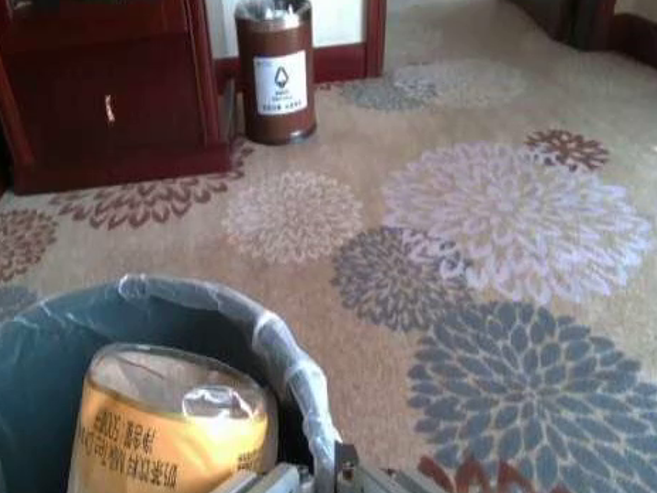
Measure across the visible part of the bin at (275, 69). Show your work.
True size ≈ 19.8 cm
Edges: (241, 71), (312, 68)
Size in the image = √((312 - 241)² + (71 - 68)²) = 71 px
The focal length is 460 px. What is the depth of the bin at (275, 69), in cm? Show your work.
Distance from the camera = focal length × true size / size in the image = 460 × 19.8 / 71 = 128.3 cm
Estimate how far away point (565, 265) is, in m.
0.894
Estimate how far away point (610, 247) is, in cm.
92.0
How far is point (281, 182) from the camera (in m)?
1.201
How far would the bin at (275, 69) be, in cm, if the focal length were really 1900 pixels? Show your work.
Distance from the camera = focal length × true size / size in the image = 1900 × 19.8 / 71 = 529.9 cm
